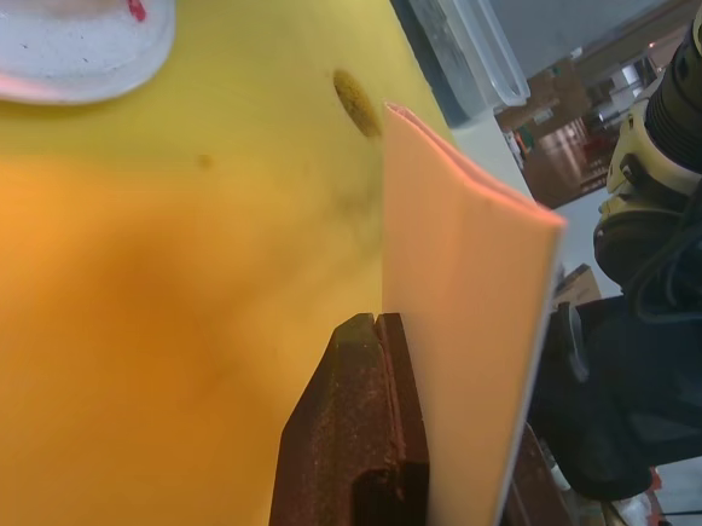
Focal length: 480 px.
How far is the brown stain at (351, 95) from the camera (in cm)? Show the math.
True span: about 4.0 cm
Endpoints: (336, 72), (378, 136)
Apparent span = sqrt((378 - 336)^2 + (136 - 72)^2) = 77 px
Distance from the camera = focal length * true span / apparent span = 480 * 4.0 / 77 = 24.9 cm
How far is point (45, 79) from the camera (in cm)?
10.6
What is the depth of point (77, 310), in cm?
10.5
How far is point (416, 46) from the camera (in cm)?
38.8
